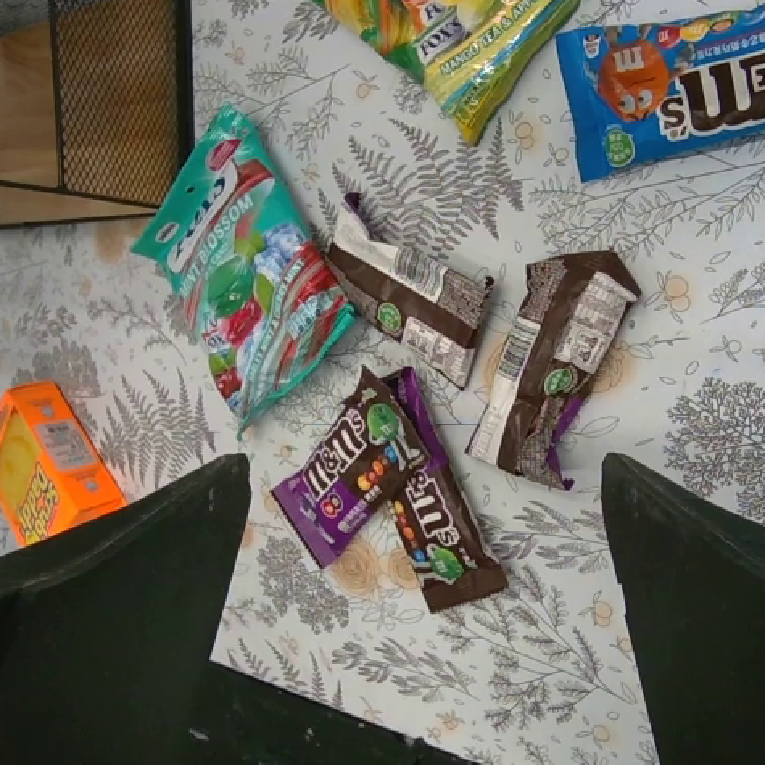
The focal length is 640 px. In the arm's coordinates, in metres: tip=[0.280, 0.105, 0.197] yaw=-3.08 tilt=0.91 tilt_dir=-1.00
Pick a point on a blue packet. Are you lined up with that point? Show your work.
Blue packet: pixel (743, 65)
Spot straight below the gripper: (628, 390)
Gap right in the image ~ 0.047 m
Gap up in the image ~ 0.130 m
Image right, in the arm's axes = (cos(yaw), sin(yaw)) = (cos(-3.08), sin(-3.08)) = (-0.998, -0.062)
Image up, in the arm's axes = (-sin(yaw), cos(yaw)) = (0.062, -0.998)
Move = gap right * image right + gap up * image up = 0.047 * (-0.998, -0.062) + 0.130 * (0.062, -0.998) = (-0.039, -0.133) m
New position = tip + move = (0.280, 0.105) + (-0.039, -0.133) = (0.241, -0.028) m
Distance to move = sqrt((-0.039)**2 + (-0.133)**2) = 0.139 m
Lined up (within 0.02 m)? 0.139 >= 0.02, so no
